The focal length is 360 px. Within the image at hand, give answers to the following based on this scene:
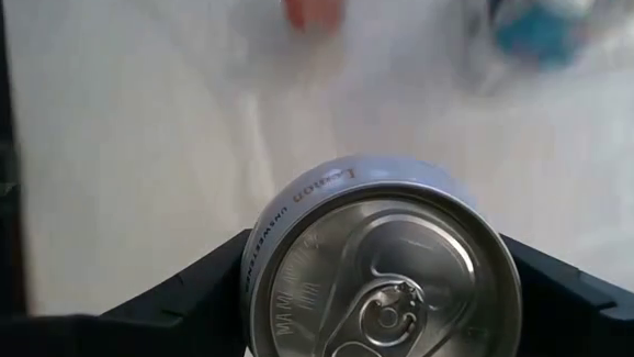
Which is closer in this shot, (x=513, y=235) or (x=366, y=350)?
(x=366, y=350)

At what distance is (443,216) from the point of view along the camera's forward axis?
0.243 ft

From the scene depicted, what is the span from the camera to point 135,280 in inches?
14.10

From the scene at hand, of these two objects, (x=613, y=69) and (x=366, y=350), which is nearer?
(x=366, y=350)

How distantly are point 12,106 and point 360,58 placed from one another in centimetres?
37.5

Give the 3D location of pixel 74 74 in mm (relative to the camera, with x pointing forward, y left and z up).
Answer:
(394, 262, 112)

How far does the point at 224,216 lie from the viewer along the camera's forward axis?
0.362 metres

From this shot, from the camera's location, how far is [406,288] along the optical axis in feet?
0.237

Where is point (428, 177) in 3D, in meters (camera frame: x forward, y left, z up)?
(0.077, -0.024, 0.000)

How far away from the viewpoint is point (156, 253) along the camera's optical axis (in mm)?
361

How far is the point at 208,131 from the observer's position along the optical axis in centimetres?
37.5

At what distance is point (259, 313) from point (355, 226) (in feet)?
0.088

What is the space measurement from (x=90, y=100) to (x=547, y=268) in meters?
0.440

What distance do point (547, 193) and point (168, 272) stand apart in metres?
0.389

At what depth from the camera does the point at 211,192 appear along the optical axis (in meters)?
0.366

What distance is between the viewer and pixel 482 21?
1.234ft

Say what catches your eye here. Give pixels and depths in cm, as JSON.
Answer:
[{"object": "silver-blue soda can", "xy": [383, 281], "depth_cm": 7.2}]
